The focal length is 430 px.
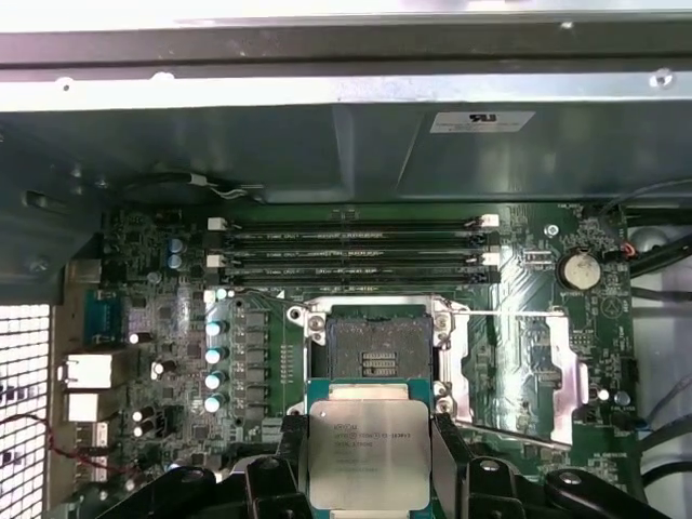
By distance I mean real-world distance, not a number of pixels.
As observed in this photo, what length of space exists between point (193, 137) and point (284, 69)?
0.215 feet

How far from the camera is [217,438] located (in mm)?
239

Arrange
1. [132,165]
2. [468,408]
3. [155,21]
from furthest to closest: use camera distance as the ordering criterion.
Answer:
[468,408] → [132,165] → [155,21]

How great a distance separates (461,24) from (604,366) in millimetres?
216

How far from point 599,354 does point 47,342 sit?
0.952 feet

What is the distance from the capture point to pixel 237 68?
99 mm

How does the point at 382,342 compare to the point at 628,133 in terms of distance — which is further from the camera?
the point at 382,342

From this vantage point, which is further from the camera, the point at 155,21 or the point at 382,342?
the point at 382,342

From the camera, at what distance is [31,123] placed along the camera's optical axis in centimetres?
11.0

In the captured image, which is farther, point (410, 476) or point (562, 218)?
point (562, 218)

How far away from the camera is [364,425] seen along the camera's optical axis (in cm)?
15.2

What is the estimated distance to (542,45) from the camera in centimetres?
9.6

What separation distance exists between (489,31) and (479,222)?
0.14m

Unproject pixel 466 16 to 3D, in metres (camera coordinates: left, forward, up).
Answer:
(-0.028, 0.097, 0.057)

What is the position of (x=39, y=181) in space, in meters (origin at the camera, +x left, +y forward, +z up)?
(0.116, 0.162, 0.032)

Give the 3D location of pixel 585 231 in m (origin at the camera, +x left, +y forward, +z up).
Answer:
(-0.138, 0.243, 0.018)

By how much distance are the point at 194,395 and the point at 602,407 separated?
22.9 centimetres

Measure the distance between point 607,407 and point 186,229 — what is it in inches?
10.15

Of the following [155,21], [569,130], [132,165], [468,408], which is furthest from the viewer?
[468,408]

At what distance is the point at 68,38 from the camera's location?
0.327 ft

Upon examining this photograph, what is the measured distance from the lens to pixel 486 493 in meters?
0.10

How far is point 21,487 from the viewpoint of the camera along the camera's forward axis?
0.19m

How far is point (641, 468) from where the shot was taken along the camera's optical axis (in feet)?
0.80
